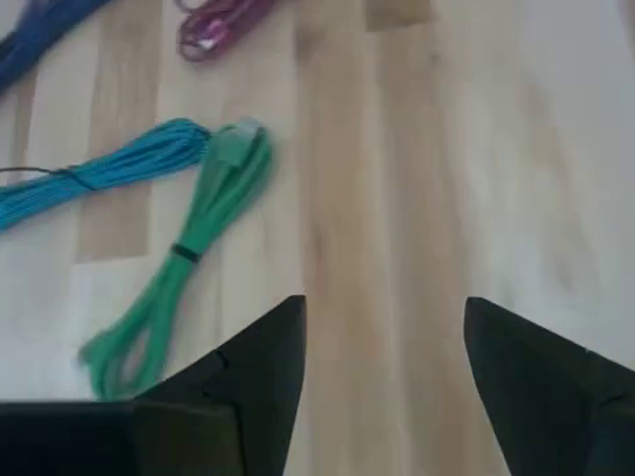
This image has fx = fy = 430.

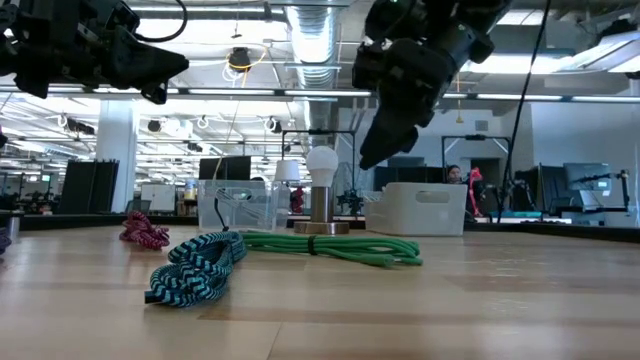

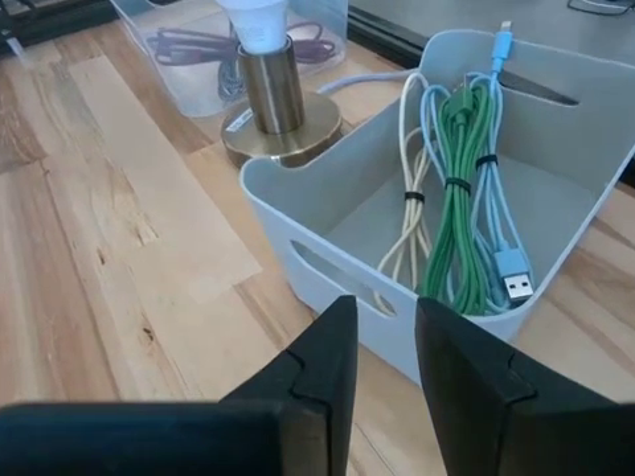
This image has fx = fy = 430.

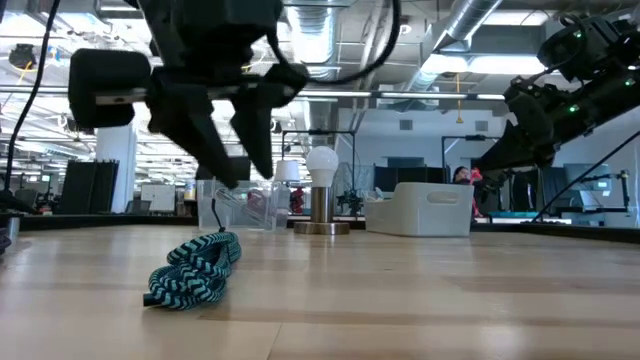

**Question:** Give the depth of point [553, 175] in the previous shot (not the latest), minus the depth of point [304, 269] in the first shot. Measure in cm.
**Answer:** 6.8cm

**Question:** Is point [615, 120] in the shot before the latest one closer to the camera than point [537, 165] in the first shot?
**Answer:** no

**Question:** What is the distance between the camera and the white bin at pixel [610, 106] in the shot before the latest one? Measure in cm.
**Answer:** about 23.4cm

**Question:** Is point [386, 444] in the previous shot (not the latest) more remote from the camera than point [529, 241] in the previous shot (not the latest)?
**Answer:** no

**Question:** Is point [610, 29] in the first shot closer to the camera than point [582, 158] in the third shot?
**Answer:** yes

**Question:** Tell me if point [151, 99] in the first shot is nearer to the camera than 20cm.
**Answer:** no

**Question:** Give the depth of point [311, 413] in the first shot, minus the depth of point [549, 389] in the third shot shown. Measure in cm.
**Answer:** 13.6cm

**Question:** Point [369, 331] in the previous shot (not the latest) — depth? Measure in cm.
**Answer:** about 20.2cm

